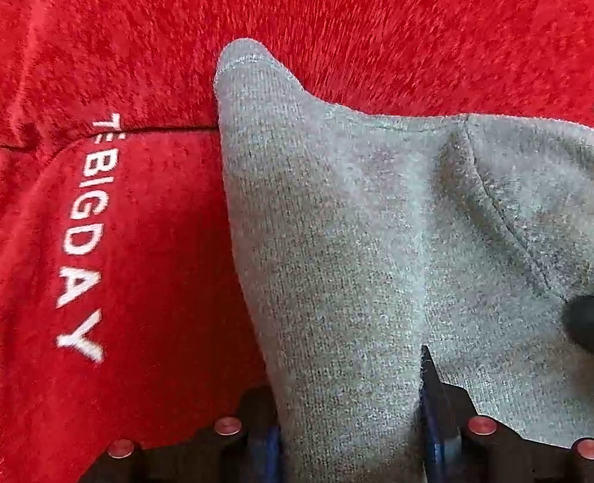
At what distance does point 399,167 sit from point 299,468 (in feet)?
0.436

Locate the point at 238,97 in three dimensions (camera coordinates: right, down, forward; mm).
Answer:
(-28, -64, 153)

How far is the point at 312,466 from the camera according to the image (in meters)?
0.077

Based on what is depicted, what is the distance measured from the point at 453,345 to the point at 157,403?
151 millimetres

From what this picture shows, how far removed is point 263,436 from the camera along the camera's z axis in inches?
2.97

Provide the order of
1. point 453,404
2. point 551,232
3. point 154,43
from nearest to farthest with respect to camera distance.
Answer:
point 453,404
point 551,232
point 154,43

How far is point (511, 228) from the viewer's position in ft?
0.459

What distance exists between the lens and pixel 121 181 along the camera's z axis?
264 mm

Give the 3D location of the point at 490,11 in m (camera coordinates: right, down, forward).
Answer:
(0.139, -0.181, 0.210)

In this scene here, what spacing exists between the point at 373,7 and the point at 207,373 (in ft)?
0.838

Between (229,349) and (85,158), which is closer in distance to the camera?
(229,349)

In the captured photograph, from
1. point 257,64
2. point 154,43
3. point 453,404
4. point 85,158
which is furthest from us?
point 85,158

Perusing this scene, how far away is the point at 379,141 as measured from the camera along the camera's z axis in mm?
175

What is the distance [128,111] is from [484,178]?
0.267 m

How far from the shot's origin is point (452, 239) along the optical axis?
0.144 meters

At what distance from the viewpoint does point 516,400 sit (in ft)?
0.361

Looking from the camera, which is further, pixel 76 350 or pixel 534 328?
pixel 76 350

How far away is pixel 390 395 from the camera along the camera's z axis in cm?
8.4

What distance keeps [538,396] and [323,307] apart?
0.096 meters

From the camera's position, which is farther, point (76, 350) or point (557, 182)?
point (76, 350)

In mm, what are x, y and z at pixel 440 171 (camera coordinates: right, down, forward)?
(68, -34, 163)

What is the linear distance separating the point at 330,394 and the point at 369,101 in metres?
0.250

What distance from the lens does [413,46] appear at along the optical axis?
0.237 metres
